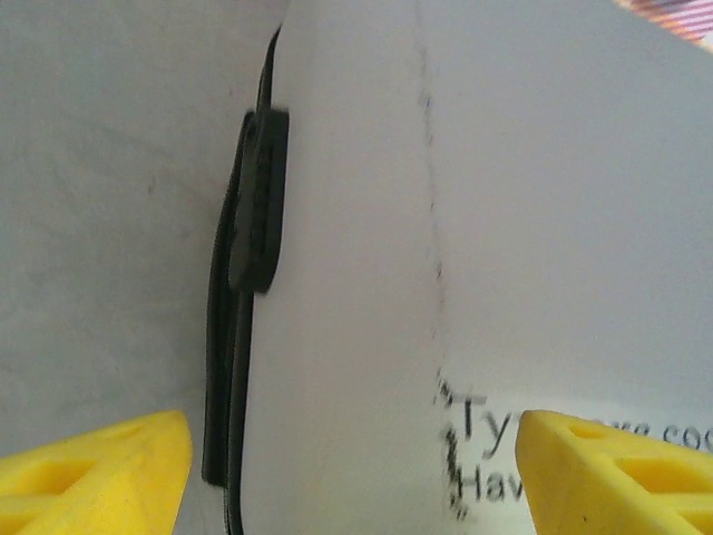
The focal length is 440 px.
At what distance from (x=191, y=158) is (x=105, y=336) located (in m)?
0.142

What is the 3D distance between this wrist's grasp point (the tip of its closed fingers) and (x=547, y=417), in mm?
39

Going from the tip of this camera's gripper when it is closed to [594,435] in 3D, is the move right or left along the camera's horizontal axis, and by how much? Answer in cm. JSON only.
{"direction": "right", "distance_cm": 4.3}

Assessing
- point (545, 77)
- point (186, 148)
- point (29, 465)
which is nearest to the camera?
point (29, 465)

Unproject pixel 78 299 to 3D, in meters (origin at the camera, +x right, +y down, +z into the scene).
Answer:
(-0.165, 0.018, 0.264)

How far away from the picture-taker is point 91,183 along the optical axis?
11.40 inches

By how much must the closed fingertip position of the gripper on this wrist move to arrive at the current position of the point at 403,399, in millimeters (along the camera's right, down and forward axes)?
(12, -3, 14)

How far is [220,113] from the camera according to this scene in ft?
1.156

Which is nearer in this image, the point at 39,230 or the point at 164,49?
the point at 39,230

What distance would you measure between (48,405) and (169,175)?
0.166 metres

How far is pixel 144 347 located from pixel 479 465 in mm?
229

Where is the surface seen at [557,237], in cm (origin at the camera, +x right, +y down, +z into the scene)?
(6.8, -1.0, 14.4)

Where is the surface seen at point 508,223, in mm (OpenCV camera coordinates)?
(50, -14, 138)

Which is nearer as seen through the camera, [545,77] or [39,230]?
[545,77]

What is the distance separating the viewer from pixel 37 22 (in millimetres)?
310

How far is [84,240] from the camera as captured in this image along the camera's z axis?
27.6 cm

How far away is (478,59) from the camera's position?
16.1cm

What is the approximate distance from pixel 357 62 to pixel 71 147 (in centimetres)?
24.1

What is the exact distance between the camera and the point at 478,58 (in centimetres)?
16.1

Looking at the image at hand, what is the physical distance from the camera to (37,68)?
0.982 ft

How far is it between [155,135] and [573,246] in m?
0.295

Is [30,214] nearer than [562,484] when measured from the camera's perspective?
No

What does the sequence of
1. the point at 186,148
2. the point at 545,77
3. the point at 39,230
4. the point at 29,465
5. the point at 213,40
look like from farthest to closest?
the point at 213,40 → the point at 186,148 → the point at 39,230 → the point at 545,77 → the point at 29,465

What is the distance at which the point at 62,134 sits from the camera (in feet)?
0.958

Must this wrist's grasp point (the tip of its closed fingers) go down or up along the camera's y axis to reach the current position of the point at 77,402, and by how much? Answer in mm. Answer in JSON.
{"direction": "down", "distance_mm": 41}

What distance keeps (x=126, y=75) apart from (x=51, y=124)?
0.225 feet

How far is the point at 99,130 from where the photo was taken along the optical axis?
0.997 ft
